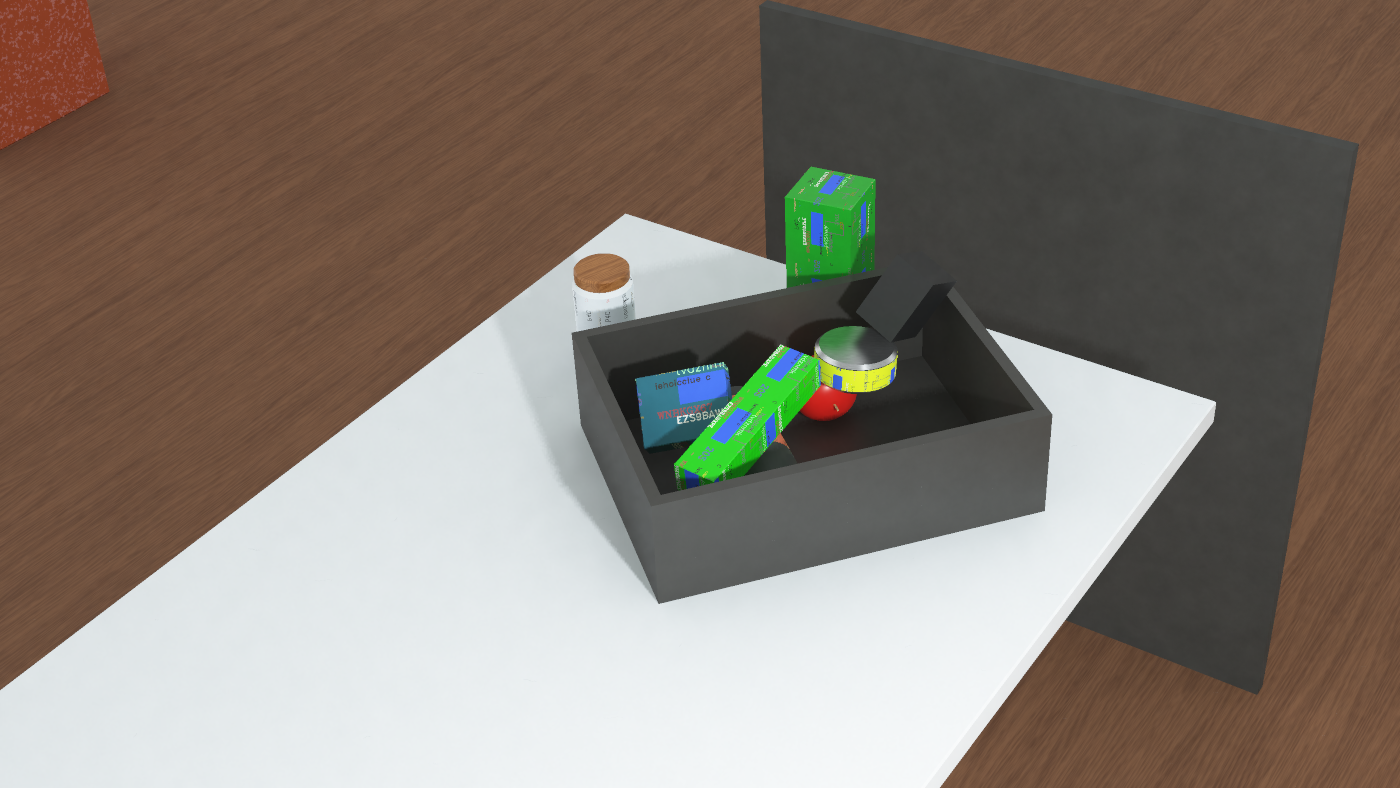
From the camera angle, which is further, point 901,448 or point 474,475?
point 474,475

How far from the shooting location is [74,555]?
9.977 feet

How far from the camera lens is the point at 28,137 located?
4.188 meters

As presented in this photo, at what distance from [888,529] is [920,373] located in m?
0.293

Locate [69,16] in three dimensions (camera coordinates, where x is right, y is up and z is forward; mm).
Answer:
(-1369, 820, 4185)

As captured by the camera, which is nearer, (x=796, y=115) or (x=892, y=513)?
(x=892, y=513)

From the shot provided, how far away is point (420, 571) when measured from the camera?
188.3 cm

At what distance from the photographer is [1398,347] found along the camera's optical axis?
3334 millimetres

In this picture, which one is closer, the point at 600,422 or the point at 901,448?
the point at 901,448

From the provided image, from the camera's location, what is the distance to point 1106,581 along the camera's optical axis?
273.5cm

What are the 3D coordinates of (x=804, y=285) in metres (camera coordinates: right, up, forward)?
(0.111, 0.115, 2.045)

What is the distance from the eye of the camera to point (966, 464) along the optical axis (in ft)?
6.059

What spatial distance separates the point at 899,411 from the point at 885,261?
643mm

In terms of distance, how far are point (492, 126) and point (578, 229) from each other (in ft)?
1.593

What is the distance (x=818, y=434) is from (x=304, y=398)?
155.9cm

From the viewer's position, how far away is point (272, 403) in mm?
3349

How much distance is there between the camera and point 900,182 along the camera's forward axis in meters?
2.574
